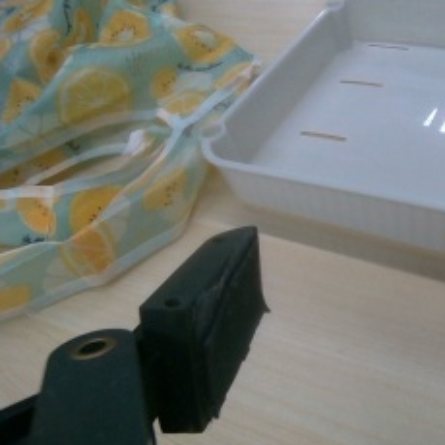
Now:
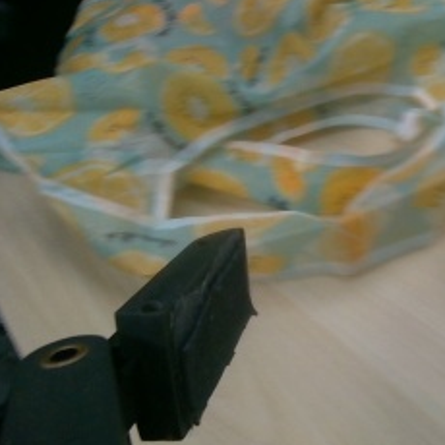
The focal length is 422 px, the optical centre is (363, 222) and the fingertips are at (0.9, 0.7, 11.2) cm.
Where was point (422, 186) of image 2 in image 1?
[151, 190]
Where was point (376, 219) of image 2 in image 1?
[110, 228]
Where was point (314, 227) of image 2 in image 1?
[46, 250]
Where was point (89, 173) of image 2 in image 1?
out of view
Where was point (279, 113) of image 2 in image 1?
[23, 157]
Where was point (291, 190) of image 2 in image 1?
[45, 226]
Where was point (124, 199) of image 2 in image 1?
out of view
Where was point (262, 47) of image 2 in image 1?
out of view
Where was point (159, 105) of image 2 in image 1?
out of view
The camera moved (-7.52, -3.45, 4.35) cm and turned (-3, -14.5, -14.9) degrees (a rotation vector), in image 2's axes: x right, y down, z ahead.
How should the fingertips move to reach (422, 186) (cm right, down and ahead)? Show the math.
In image 1: (151, 190)
Lens distortion: small
Without the rotation = (151, 190) rotated by (3, 14.5, 14.9) degrees = (286, 135)
Shift in x = 286 - 422 = -136 px
Pixels from centre = 286 - 363 = -77 px
Depth = (focal length * move right - pixels from centre * move ahead) / shift = (422 * (-7.52) - (-77) * 4.35) / (-136) = (-3173.44 - (-334.95)) / (-136) = -2838.49 / (-136) = 20.9 cm
Right of the camera = (x - centre x) * depth / focal length = (422 - 363) * 20.9 / 422 = 2.9 cm
Down from the camera = (y - centre y) * depth / focal length = (186 - 222) * 20.9 / 422 = -1.8 cm
Offset = (right, down, depth) - fingertips = (2.9, -1.8, 20.9) - (0.9, 0.7, 11.2) = (2.0, -2.5, 9.7) cm
Would closing now pinch that exact spot? no
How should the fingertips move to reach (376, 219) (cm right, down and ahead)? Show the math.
In image 1: (110, 228)
Lens distortion: small
Without the rotation = (110, 228) rotated by (3, 14.5, 14.9) degrees = (245, 161)
Shift in x = 245 - 376 = -131 px
Pixels from centre = 245 - 363 = -118 px
Depth = (focal length * move right - pixels from centre * move ahead) / shift = (422 * (-7.52) - (-118) * 4.35) / (-131) = (-3173.44 - (-513.3)) / (-131) = -2660.14 / (-131) = 20.3 cm
Right of the camera = (x - centre x) * depth / focal length = (376 - 363) * 20.3 / 422 = 0.6 cm
Down from the camera = (y - centre y) * depth / focal length = (219 - 222) * 20.3 / 422 = -0.1 cm
Offset = (right, down, depth) - fingertips = (0.6, -0.1, 20.3) - (0.9, 0.7, 11.2) = (-0.3, -0.8, 9.1) cm
Would closing now pinch that exact spot? no
